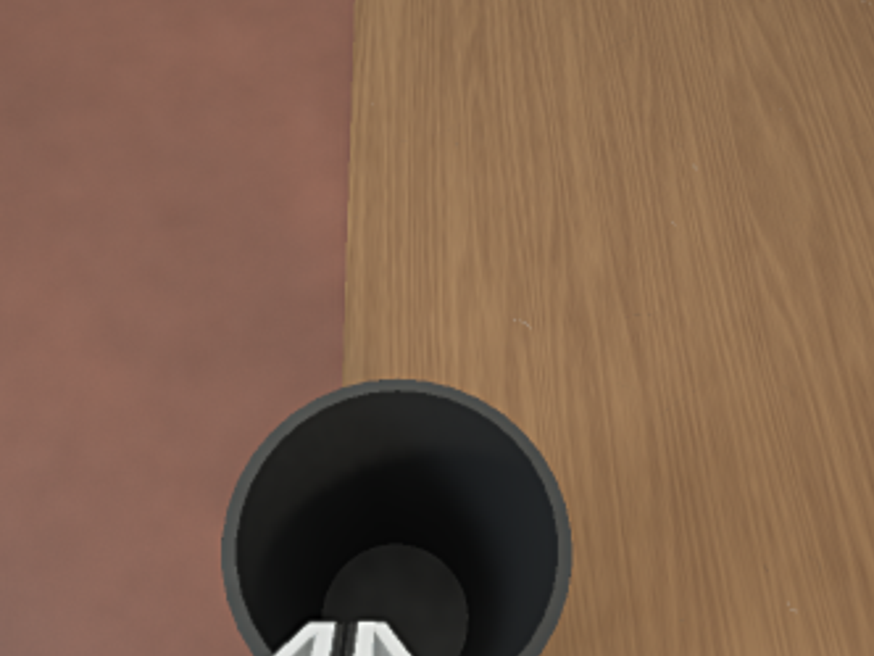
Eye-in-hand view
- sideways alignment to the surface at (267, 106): left by 5.2 cm
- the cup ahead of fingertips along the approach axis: 12.7 cm
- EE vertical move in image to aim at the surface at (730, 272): up
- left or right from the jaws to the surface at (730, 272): right
